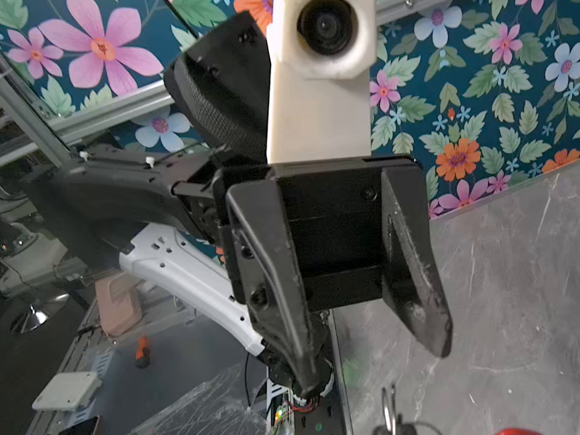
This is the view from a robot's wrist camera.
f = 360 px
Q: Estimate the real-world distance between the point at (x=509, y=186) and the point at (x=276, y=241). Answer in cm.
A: 82
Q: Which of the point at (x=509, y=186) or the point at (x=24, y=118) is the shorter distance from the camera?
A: point at (x=24, y=118)
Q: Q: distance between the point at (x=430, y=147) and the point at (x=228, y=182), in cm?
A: 64
